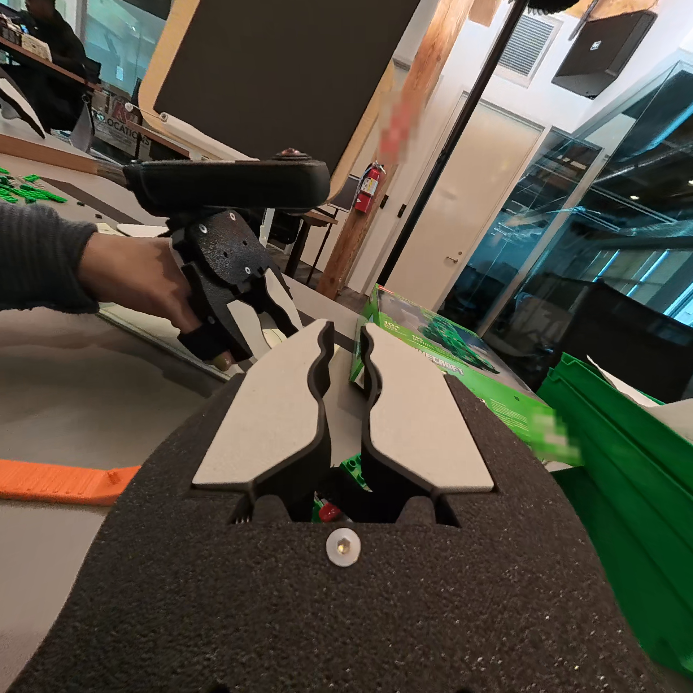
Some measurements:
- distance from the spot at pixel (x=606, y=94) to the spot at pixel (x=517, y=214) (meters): 1.1
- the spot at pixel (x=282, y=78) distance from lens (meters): 0.4
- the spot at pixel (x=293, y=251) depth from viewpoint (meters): 2.0
